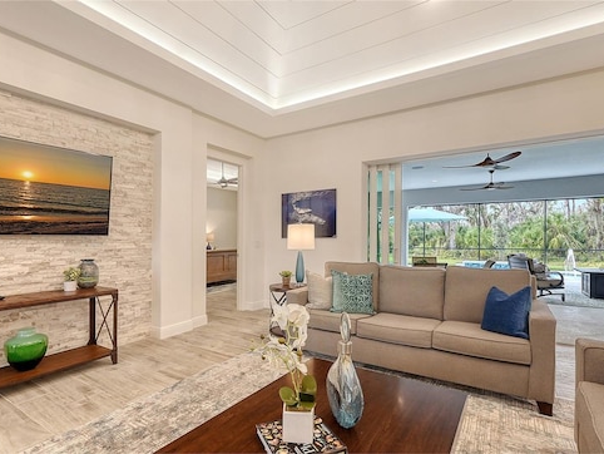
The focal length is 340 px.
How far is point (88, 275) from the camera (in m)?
3.32
